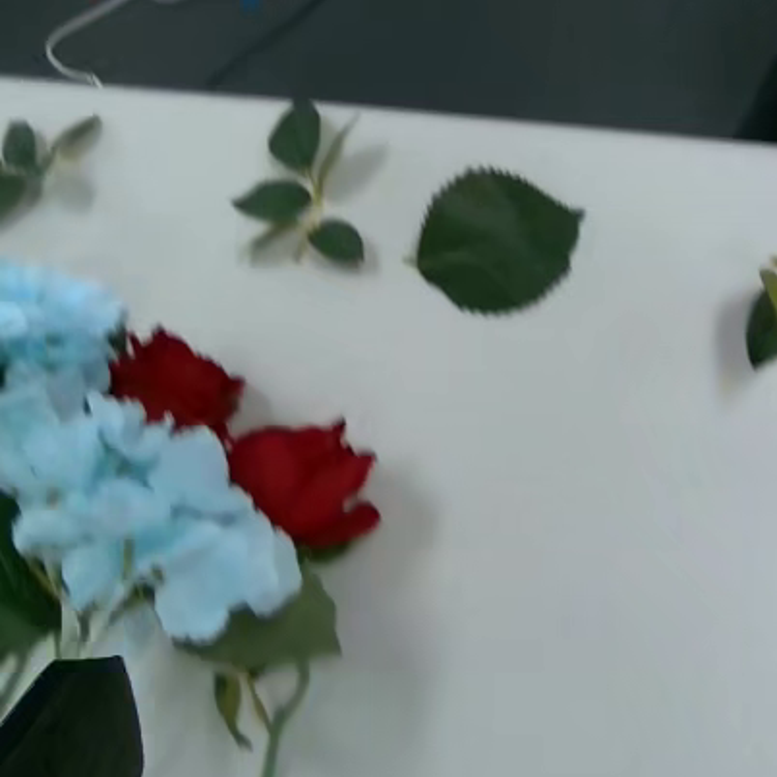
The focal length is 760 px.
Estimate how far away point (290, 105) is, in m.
0.56
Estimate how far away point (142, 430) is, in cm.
33.7
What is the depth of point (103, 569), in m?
0.29
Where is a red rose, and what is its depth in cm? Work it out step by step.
Pixel: (314, 488)
Opposite edges: (298, 430), (309, 546)
Size in pixels = sqrt((309 - 298)**2 + (546 - 430)**2) = 117 px
Actual size ~ 5.7 cm
Distance from the camera = focal length * actual size / size in pixels = 760 * 5.7 / 117 = 37.0 cm
